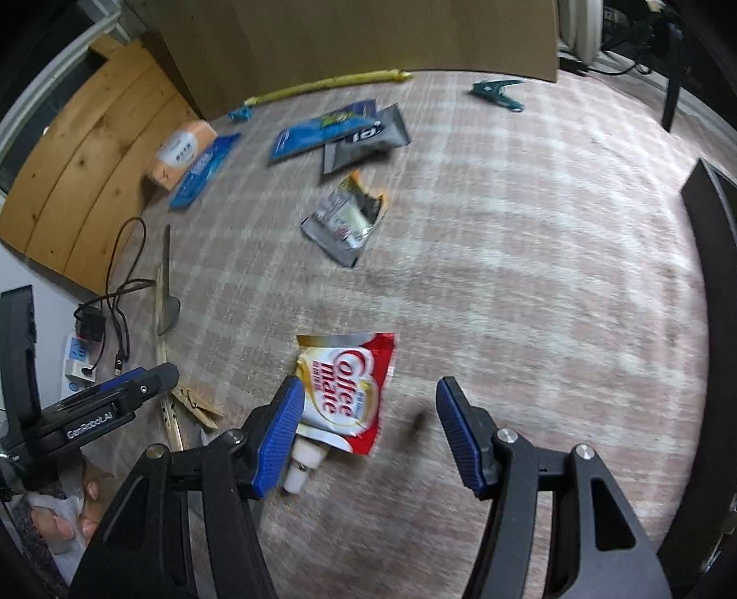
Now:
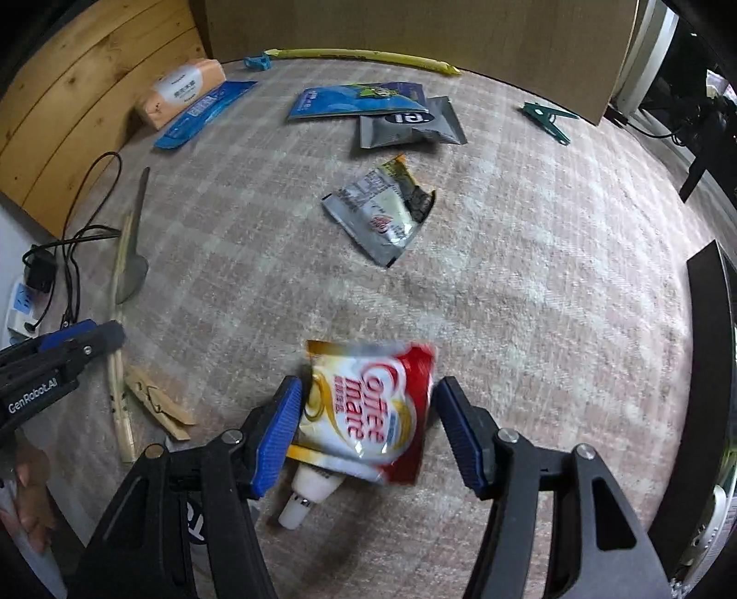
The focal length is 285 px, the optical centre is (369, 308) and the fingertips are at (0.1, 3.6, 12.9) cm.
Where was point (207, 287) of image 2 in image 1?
[225, 310]
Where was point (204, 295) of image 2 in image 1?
[223, 317]
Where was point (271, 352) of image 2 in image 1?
[274, 351]
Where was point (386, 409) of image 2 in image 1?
[354, 387]
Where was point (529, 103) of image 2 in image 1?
[478, 83]
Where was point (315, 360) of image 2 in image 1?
[303, 351]
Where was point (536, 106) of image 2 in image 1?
[484, 84]
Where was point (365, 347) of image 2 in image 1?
[341, 337]
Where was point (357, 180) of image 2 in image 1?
[324, 201]
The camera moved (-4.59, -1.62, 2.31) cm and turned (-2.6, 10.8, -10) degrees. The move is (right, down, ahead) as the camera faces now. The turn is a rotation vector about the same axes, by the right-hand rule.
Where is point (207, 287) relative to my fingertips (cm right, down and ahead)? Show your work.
Match in image 1: (225, 310)
Lens distortion: significant, but it mostly cancels in the depth
With the camera's turn undone = (225, 310) rotated by (2.6, -10.8, 10) degrees = (153, 263)
Shift in x = 153 − 207 = -54 px
Pixels from centre = 153 − 369 = -216 px
Depth = (focal length × move right − pixels from centre × move ahead) / shift = (285 × (-4.59) − (-216) × 2.31) / (-54) = (-1308.15 − (-498.96)) / (-54) = -809.19 / (-54) = 15.0 cm
Right of the camera ≈ -9.6 cm
Down from the camera ≈ -1.2 cm
From the fingertips = (right, down, depth) − fingertips = (-9.6, -1.2, 15.0) − (0.1, 3.6, 12.9) = (-9.7, -4.8, 2.1) cm
Between the fingers? no
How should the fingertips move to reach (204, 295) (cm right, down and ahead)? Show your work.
Match in image 1: (223, 317)
Lens distortion: significant, but it mostly cancels in the depth
With the camera's turn undone = (223, 317) rotated by (2.6, -10.8, 10) degrees = (149, 271)
Shift in x = 149 − 204 = -55 px
Pixels from centre = 149 − 369 = -220 px
Depth = (focal length × move right − pixels from centre × move ahead) / shift = (285 × (-4.59) − (-220) × 2.31) / (-55) = (-1308.15 − (-508.2)) / (-55) = -799.95 / (-55) = 14.5 cm
Right of the camera ≈ -9.5 cm
Down from the camera ≈ -0.8 cm
From the fingertips = (right, down, depth) − fingertips = (-9.5, -0.8, 14.5) − (0.1, 3.6, 12.9) = (-9.6, -4.4, 1.6) cm
Between the fingers? no
